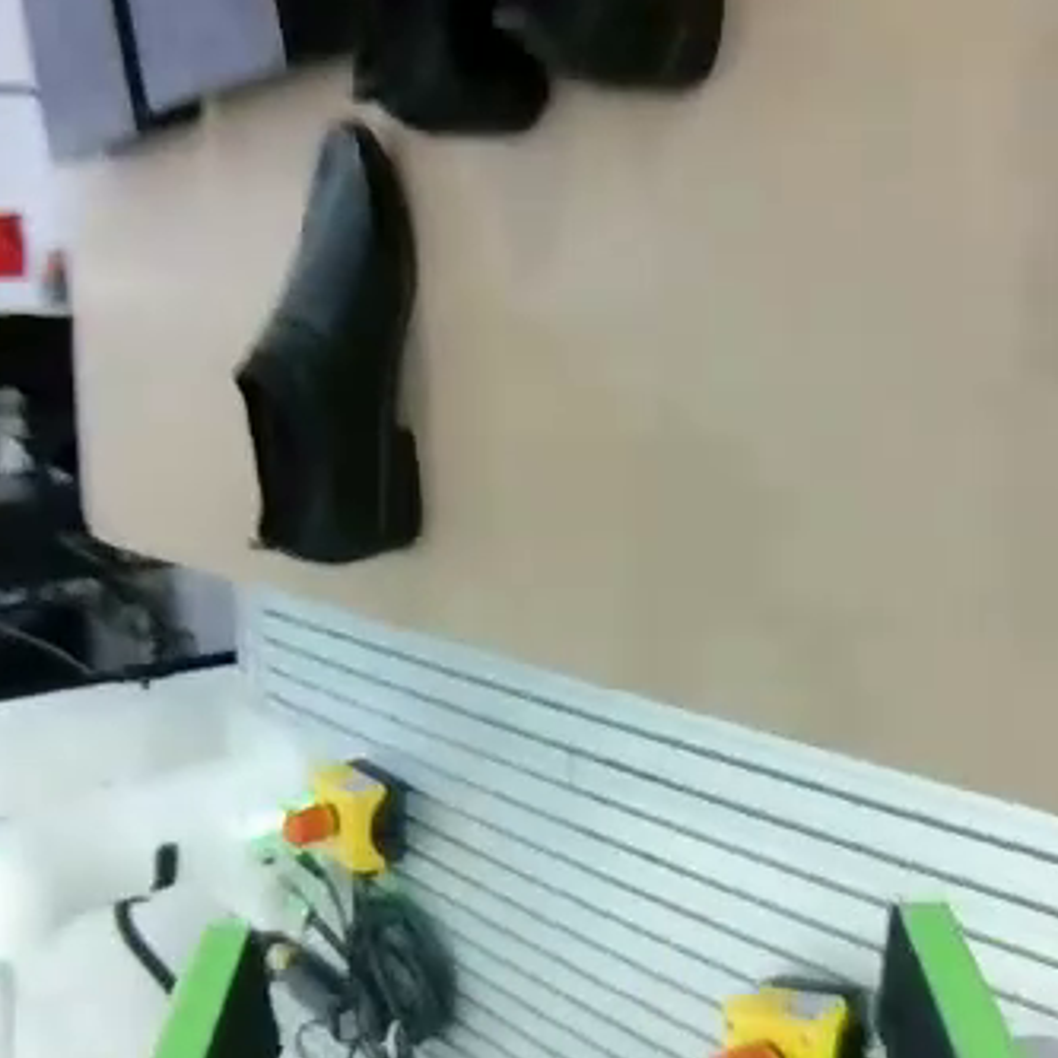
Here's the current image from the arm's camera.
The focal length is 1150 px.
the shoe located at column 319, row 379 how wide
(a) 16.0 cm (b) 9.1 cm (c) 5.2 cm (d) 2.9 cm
(b) 9.1 cm
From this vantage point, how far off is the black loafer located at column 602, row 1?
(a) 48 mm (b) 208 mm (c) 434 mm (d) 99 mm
(c) 434 mm
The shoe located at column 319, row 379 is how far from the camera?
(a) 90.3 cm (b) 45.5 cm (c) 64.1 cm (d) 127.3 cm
(c) 64.1 cm
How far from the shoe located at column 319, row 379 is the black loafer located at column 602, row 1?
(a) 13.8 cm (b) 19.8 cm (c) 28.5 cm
(c) 28.5 cm
